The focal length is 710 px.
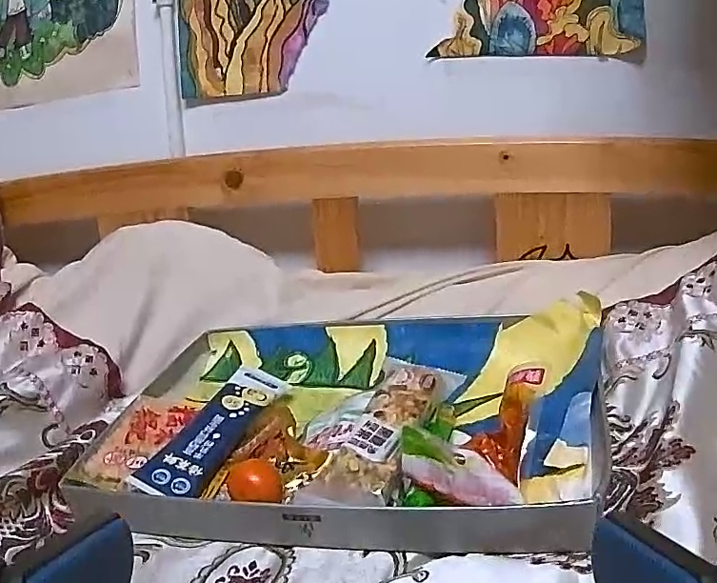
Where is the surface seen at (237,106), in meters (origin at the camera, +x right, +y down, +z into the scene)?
(-0.139, -0.215, 0.799)

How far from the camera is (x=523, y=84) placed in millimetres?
736

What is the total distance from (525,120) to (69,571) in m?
0.72

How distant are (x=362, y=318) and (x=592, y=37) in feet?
1.29

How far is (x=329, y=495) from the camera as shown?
393 millimetres

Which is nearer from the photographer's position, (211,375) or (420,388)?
(420,388)

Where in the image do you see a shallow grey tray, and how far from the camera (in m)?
[450,533], 0.372 m

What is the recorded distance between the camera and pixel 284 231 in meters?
0.77

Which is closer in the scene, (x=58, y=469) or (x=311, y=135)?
(x=58, y=469)

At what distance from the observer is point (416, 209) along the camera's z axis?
2.454ft

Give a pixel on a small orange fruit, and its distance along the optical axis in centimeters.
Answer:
(255, 481), 40.8 centimeters

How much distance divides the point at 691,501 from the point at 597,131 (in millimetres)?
486

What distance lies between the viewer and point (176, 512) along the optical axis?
1.382 feet

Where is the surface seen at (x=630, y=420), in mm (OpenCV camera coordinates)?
(189, 87, 462)

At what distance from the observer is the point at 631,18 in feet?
2.27

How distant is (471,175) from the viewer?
70.6 cm

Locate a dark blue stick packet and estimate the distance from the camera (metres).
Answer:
(203, 443), 0.478 metres

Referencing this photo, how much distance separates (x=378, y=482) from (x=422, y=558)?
2.00 inches

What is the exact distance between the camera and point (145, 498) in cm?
42.6

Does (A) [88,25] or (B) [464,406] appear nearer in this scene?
(B) [464,406]
